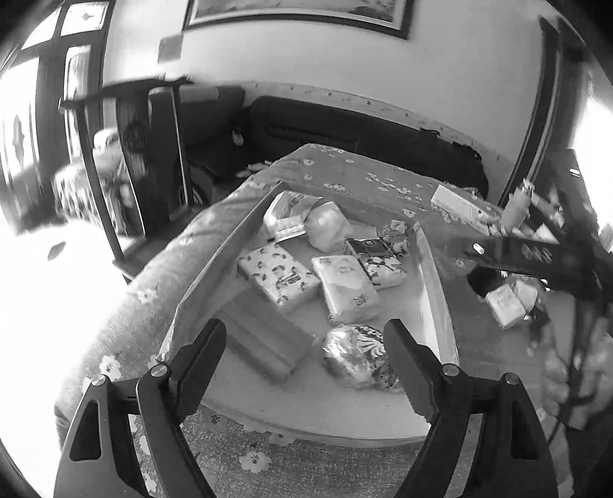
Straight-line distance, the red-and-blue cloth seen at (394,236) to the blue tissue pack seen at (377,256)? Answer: 6.5 cm.
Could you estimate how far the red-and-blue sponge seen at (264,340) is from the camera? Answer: 17.2 cm.
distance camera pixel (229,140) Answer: 137.9 cm.
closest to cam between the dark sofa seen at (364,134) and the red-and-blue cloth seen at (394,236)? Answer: The red-and-blue cloth.
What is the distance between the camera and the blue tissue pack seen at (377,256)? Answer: 26.9 cm.
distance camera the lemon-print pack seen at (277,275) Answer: 22.0 cm.
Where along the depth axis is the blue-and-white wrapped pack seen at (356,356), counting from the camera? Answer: 16.9 cm.
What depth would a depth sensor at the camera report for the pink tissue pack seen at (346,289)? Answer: 22.3 cm.
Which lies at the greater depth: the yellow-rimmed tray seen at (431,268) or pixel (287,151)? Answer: Pixel (287,151).
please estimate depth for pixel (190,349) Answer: 8.2 cm.
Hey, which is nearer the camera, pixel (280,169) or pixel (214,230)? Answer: Pixel (214,230).
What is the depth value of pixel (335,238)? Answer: 29.9 cm.
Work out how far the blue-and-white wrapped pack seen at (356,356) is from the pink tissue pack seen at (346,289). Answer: 7.2 cm.
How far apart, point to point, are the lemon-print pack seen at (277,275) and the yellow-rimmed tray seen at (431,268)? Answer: 18.5 cm.
